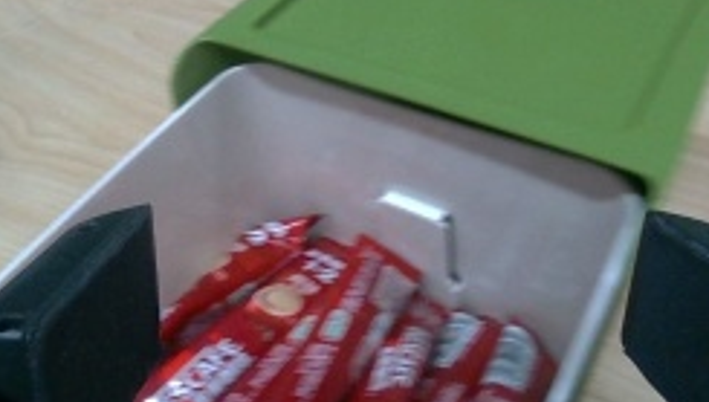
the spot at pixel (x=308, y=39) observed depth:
20 cm
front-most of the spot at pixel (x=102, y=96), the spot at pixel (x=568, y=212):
the spot at pixel (x=568, y=212)
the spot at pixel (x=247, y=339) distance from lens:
20 cm
